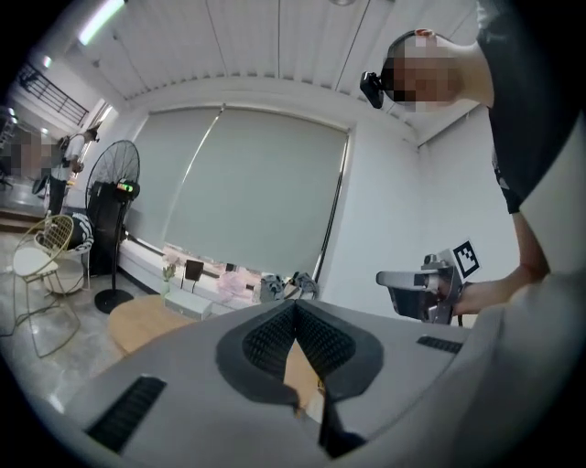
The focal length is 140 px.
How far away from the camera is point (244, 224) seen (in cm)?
136.2

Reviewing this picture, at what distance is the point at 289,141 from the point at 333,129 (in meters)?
0.63

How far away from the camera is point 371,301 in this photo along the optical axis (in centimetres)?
122.7

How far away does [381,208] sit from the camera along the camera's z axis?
4.196 feet

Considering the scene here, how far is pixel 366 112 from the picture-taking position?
1.27 meters

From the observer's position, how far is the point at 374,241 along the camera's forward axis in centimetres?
125.3

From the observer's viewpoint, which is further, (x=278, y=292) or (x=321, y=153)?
(x=321, y=153)

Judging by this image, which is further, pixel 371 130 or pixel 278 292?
pixel 371 130

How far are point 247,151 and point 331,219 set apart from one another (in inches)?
48.29

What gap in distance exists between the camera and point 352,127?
143.5 cm

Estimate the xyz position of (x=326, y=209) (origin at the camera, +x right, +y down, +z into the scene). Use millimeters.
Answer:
(323, -267, 1454)

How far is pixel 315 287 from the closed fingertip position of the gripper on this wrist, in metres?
1.22

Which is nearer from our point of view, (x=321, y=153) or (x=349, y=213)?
(x=349, y=213)

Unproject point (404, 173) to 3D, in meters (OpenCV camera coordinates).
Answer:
(1.306, -0.746, 1.347)

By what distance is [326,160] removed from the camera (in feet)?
4.85

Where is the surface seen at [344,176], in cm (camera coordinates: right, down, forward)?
(52.5, -62.9, 139.5)

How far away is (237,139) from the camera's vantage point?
1.38m

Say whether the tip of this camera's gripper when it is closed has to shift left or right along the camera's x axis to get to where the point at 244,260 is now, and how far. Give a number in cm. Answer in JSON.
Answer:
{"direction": "left", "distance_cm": 54.1}

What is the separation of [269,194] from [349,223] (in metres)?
0.85

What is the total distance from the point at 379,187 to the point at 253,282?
5.429 feet

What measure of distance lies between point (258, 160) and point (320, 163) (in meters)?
0.70

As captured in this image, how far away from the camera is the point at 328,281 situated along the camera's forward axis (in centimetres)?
118.5

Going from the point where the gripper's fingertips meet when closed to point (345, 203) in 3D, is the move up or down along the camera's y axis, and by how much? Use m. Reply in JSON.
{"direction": "up", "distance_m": 0.346}

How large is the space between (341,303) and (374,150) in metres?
1.68

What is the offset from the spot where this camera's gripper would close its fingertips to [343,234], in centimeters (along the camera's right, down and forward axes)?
(42.3, -5.4, 110.9)
